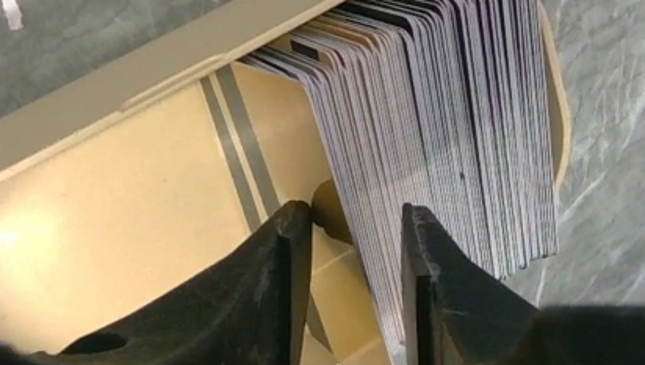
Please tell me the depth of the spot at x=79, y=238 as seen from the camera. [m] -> 0.199 m
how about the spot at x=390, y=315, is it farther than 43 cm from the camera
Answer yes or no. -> no
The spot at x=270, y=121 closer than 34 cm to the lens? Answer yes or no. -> yes
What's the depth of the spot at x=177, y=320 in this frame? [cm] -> 8.6 cm
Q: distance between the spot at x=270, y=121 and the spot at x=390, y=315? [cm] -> 6.7 cm
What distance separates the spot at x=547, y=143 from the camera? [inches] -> 7.1 in
